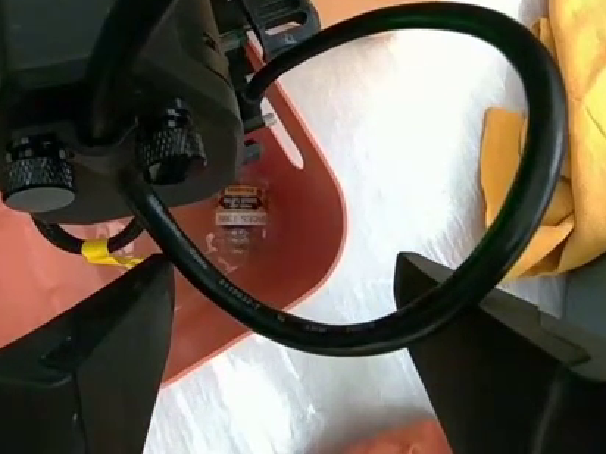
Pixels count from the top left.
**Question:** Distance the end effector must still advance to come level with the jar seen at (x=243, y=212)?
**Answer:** 0.235 metres

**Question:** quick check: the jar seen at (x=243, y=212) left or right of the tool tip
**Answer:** left

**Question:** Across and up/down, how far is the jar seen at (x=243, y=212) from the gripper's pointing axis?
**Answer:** left by 0.012 metres, then down by 0.086 metres

